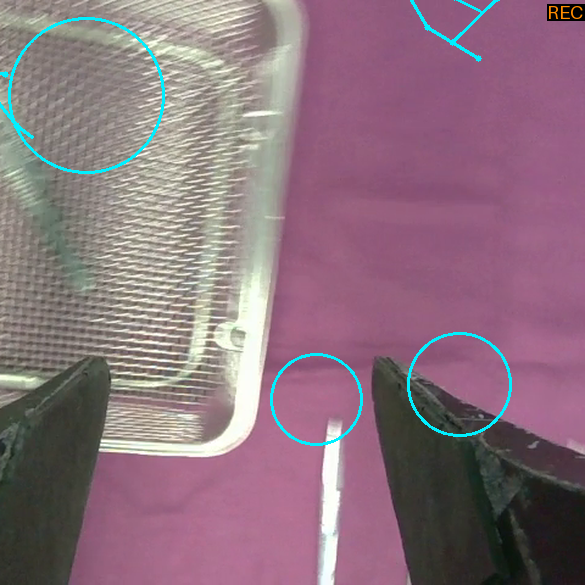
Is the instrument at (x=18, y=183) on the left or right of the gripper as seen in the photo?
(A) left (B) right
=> (A)
